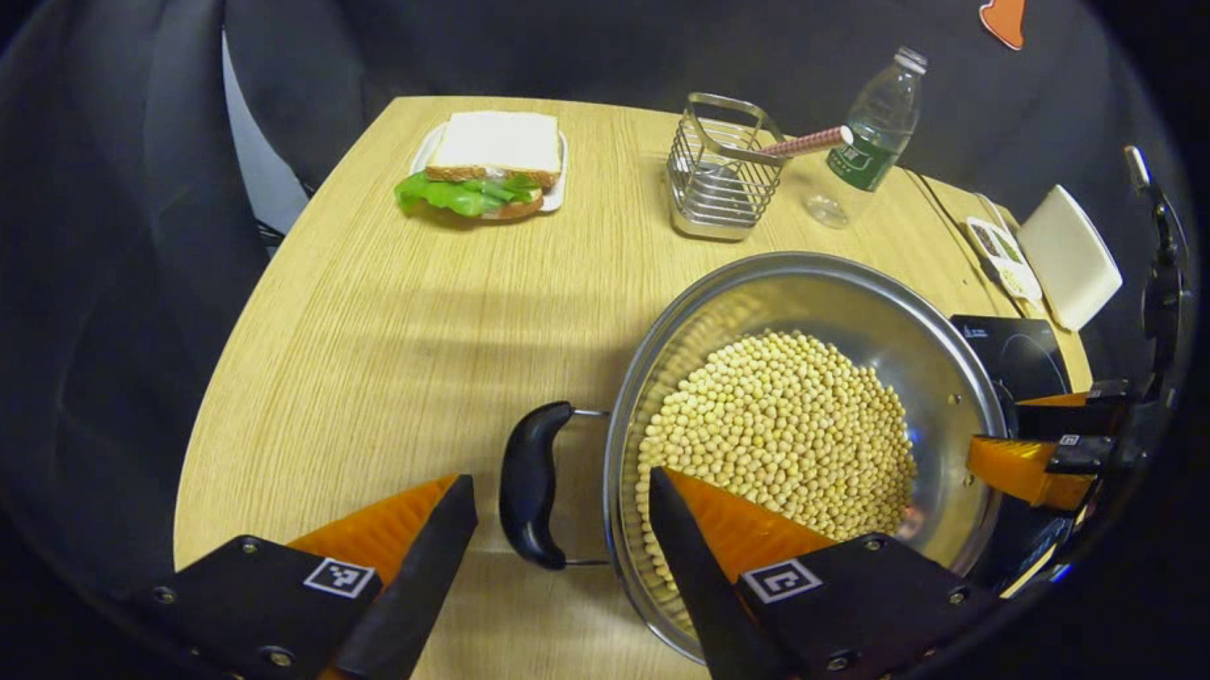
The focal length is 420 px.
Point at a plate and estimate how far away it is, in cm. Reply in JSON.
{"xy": [554, 201], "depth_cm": 34.6}
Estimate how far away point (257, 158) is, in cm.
53.1
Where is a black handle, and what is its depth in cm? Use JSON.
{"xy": [532, 470], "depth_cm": 15.0}
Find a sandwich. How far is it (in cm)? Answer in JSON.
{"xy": [490, 171], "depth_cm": 31.4}
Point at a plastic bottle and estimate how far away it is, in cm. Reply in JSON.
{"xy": [881, 118], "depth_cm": 26.1}
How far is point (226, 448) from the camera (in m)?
0.194
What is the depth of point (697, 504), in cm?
11.1
